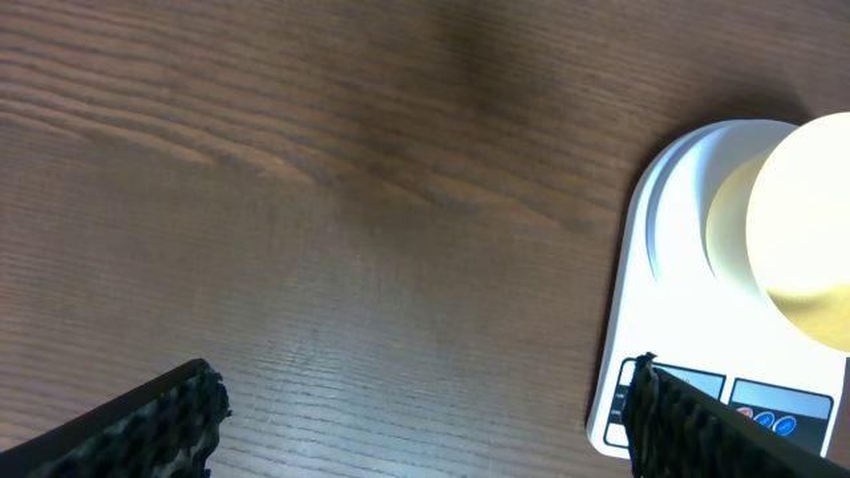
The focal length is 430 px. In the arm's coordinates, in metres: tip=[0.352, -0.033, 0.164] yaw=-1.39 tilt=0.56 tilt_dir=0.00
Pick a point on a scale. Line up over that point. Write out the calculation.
Scale: pixel (724, 343)
Where the gripper would land: (396, 320)
Offset right in the picture ≈ 0.197 m
Offset up in the picture ≈ -0.013 m
Picture right, in the arm's axes = (cos(yaw), sin(yaw)) = (cos(-1.39), sin(-1.39)) = (0.180, -0.984)
Picture up, in the arm's axes = (-sin(yaw), cos(yaw)) = (0.984, 0.180)
Move = offset right * picture right + offset up * picture up = 0.197 * (0.180, -0.984) + (-0.013) * (0.984, 0.180) = (0.023, -0.196) m
Target = tip + move = (0.352, -0.033) + (0.023, -0.196) = (0.375, -0.229) m
Length of the move = sqrt(0.023^2 + (-0.196)^2) = 0.197 m
Lined up already (within 0.02 m)? 0.197 >= 0.02, so no
